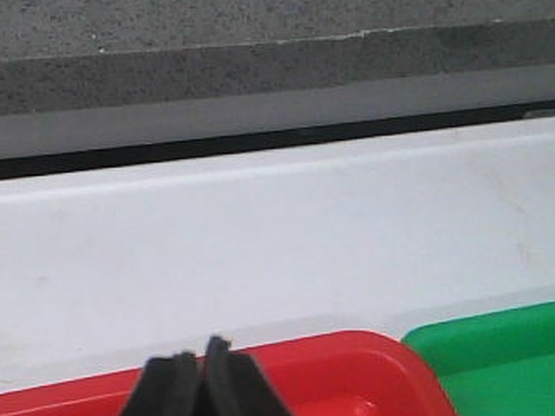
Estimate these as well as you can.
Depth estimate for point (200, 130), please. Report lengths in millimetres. 555mm
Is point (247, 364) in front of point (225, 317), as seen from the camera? Yes
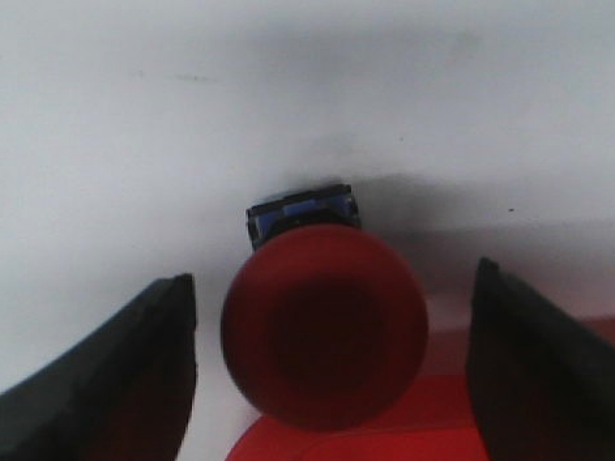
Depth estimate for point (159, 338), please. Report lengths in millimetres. 103mm
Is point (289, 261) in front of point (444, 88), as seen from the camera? Yes
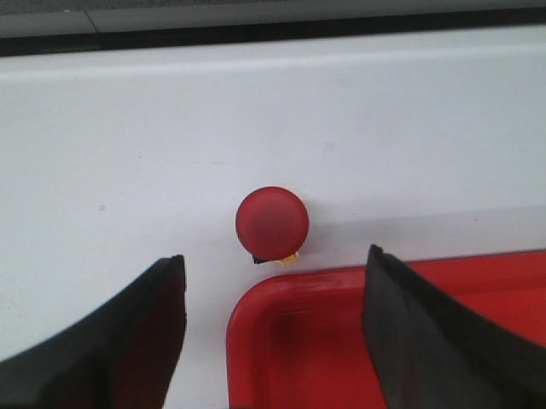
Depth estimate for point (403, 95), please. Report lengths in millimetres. 323mm
